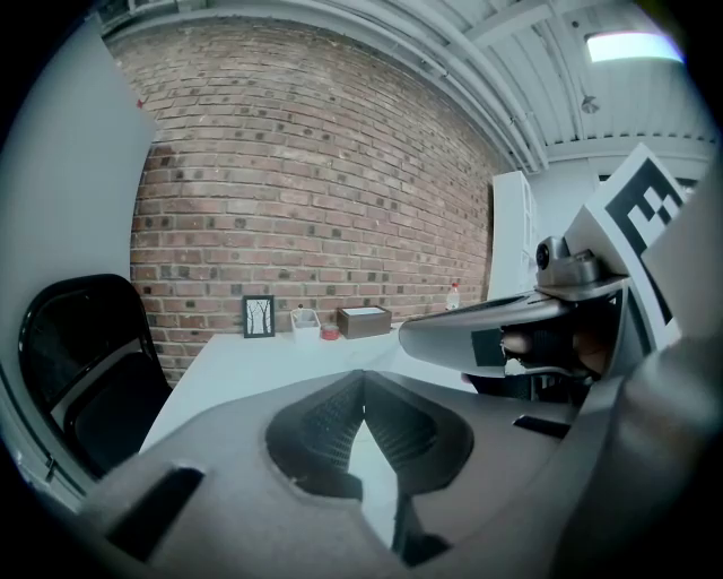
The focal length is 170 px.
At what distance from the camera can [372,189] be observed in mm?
701

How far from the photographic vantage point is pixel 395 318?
0.872 m

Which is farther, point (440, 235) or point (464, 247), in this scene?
point (464, 247)

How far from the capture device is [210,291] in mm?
481

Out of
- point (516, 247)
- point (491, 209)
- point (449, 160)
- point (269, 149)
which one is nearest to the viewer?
point (269, 149)

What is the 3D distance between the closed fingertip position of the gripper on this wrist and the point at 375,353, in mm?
459

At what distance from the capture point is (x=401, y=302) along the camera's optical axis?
34.37 inches

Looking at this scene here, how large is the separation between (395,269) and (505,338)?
0.777 meters

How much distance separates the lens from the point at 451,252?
1013 millimetres

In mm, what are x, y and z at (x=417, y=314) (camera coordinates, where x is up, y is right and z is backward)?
(-161, 318, -945)

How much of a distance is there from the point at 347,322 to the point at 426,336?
538mm

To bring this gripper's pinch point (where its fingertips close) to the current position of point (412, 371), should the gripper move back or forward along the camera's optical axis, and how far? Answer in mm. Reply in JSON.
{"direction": "forward", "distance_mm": 334}

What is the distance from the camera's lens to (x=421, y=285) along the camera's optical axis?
3.035 ft

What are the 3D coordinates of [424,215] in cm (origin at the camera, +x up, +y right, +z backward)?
(39.1, 34.0, -86.2)

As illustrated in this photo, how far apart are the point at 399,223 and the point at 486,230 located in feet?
3.206

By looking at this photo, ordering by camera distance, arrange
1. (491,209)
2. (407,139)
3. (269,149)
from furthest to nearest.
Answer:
(491,209) > (407,139) > (269,149)

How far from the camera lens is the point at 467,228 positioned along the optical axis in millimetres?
1072

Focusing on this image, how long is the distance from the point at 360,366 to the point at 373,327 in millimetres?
223

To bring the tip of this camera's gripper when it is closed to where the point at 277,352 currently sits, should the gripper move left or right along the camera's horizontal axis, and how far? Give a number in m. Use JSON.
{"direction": "left", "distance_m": 0.267}

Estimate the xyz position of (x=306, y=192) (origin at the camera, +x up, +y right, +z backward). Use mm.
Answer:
(357, -209, -583)

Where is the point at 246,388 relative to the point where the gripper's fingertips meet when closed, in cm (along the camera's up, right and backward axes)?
(-17.2, -26.3, -19.3)

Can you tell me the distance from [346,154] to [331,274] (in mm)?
522

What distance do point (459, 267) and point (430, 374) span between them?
0.888 meters

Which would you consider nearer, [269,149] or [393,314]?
[269,149]

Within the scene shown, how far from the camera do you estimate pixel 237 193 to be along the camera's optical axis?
0.473 metres

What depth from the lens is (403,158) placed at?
0.752 meters

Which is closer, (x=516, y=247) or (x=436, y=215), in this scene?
(x=436, y=215)
